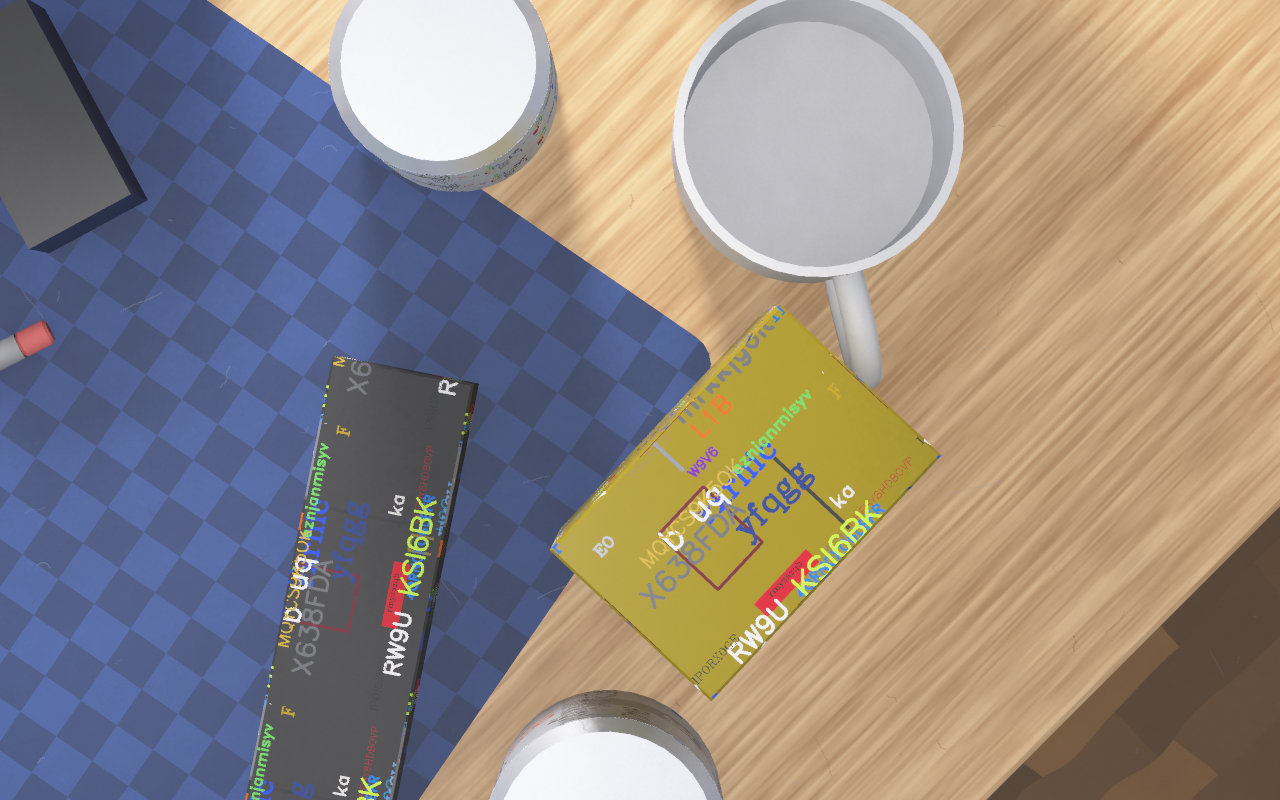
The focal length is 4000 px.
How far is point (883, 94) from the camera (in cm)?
130.4
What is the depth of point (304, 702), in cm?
126.9
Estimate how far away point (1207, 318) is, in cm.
130.9
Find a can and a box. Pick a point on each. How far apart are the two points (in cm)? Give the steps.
Can: pixel (445, 87), depth ≈ 118.6 cm
Box: pixel (743, 500), depth ≈ 114.4 cm
Gap in the image plane ≈ 14.9 cm
Depth gap = 118.6 − 114.4 = 4.2 cm
Straight-line distance = √(gap in the image plane² + depth gap²) = √(14.9² + 4.2²) = 15.5 cm
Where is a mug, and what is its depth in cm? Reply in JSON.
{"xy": [818, 148], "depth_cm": 130.4}
